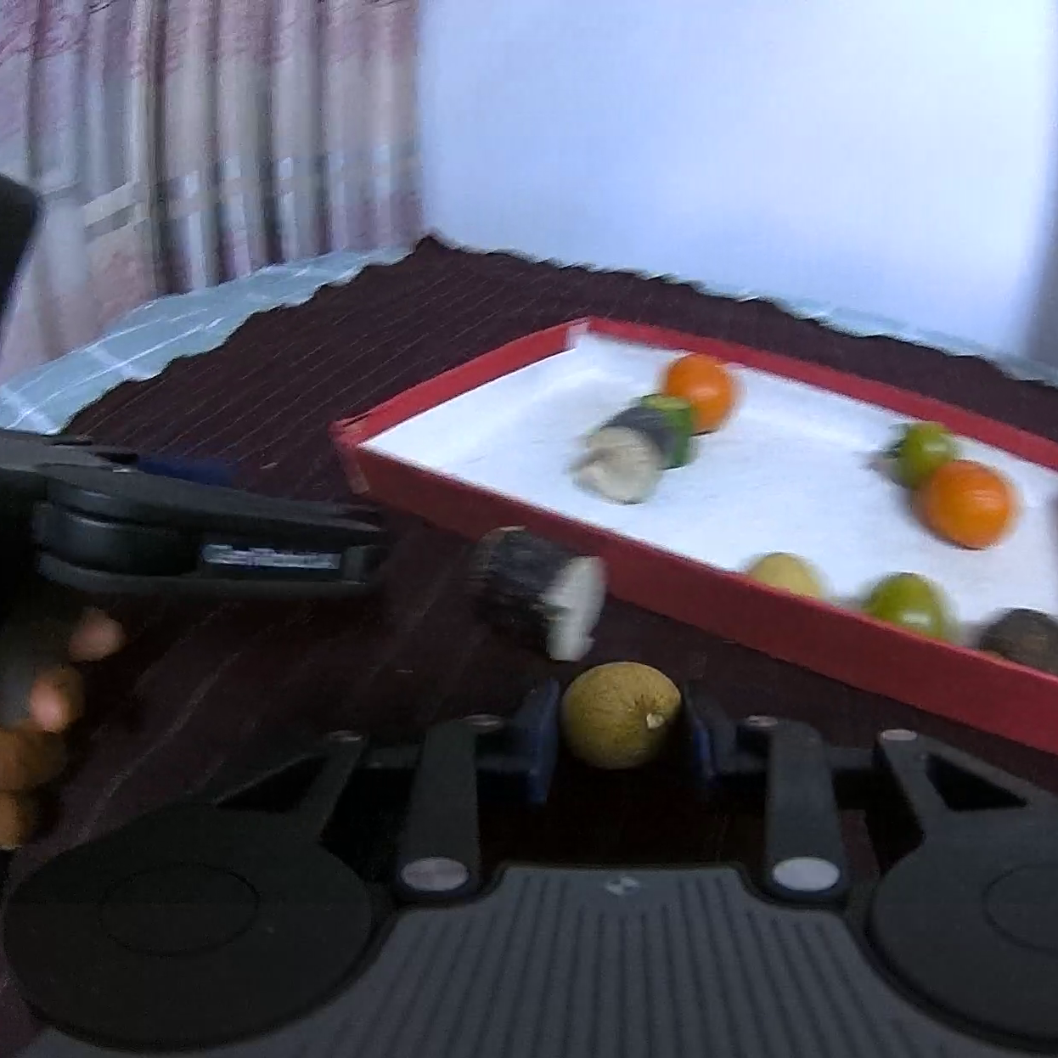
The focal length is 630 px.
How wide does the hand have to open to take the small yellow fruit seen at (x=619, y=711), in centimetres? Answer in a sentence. The real width of the small yellow fruit seen at (x=619, y=711) is roughly 2cm.
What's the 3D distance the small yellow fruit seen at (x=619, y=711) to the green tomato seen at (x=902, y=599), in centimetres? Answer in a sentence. Measured in 3D, the distance from the small yellow fruit seen at (x=619, y=711) to the green tomato seen at (x=902, y=599) is 10cm.
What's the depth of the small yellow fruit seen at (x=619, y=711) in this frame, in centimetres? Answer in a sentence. The range from the camera to the small yellow fruit seen at (x=619, y=711) is 13cm.
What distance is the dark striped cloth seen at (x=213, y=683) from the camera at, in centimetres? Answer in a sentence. Seen from the camera, the dark striped cloth seen at (x=213, y=683) lies at a depth of 17cm.
